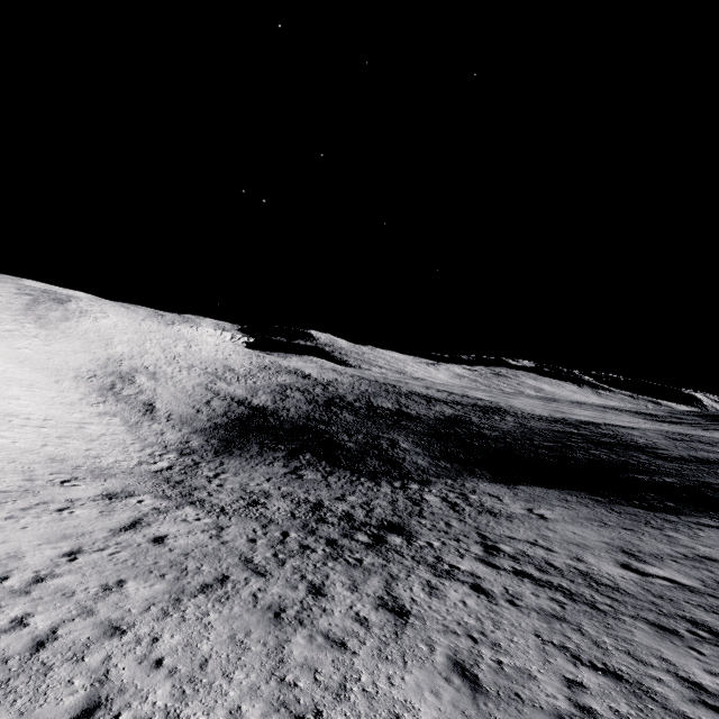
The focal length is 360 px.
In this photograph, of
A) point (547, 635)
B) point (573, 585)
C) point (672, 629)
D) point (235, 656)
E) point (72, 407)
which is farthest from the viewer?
point (72, 407)

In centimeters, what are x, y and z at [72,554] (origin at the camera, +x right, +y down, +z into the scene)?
(-820, 557, 1027)

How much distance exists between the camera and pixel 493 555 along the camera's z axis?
13.8 meters

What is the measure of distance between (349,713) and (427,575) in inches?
266

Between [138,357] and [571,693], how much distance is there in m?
70.4

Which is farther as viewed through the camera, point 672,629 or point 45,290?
point 45,290

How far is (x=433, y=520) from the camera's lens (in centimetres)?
1877

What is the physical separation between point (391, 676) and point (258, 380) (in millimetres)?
69230

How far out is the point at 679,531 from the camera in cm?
1753

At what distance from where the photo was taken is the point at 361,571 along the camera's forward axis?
11320 millimetres

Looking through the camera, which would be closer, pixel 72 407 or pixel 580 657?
pixel 580 657

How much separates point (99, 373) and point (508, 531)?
56918mm

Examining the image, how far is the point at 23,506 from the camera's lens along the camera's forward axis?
1419 cm

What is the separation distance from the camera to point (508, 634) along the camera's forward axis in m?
8.00

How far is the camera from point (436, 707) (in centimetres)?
553

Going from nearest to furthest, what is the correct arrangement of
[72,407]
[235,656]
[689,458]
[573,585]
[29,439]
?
[235,656]
[573,585]
[29,439]
[689,458]
[72,407]

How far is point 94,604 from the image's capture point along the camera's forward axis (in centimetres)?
756

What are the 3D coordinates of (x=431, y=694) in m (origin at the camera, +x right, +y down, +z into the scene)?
(1.17, 5.41, 5.80)

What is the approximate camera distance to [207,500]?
20.2 m

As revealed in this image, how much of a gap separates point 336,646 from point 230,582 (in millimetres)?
4019

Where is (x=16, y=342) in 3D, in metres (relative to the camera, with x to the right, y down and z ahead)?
(-46.03, -2.34, 48.22)

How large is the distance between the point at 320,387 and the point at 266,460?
42.1m

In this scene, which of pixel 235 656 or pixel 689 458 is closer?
pixel 235 656
